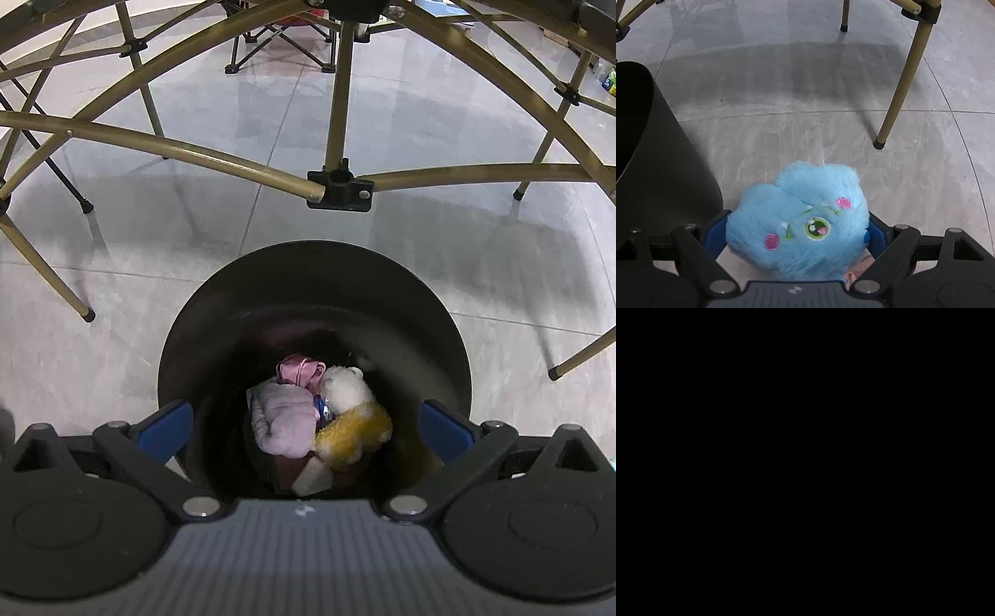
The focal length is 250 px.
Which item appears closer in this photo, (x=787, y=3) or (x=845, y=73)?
(x=845, y=73)

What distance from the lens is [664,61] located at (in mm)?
625

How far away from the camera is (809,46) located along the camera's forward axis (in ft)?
2.115

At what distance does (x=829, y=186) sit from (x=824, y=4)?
86.3cm

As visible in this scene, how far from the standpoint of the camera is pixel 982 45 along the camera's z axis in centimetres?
73.2

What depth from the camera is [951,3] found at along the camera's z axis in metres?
0.915

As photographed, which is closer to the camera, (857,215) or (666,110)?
(857,215)

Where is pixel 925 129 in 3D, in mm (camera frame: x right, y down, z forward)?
(276, -56, 516)

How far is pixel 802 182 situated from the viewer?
132 mm

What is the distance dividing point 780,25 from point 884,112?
1.431 feet

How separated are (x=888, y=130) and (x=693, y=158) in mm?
334

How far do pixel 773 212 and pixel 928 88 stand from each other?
615mm

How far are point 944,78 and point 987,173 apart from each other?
0.982 ft

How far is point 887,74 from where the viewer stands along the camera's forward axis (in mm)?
597

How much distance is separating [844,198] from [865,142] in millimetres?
389

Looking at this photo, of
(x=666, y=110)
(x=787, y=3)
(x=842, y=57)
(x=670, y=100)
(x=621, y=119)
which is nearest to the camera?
(x=666, y=110)

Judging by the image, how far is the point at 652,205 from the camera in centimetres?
21.1

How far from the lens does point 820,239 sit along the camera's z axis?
0.107 m

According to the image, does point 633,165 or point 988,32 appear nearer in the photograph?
point 633,165

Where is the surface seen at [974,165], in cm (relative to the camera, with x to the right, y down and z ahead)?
(39.3, 2.5, 47.5)

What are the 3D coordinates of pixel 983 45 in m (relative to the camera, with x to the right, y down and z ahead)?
(0.732, -0.441, 0.734)

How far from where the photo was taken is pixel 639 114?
0.312m

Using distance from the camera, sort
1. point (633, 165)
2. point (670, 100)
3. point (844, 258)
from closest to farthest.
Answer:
point (844, 258) → point (633, 165) → point (670, 100)
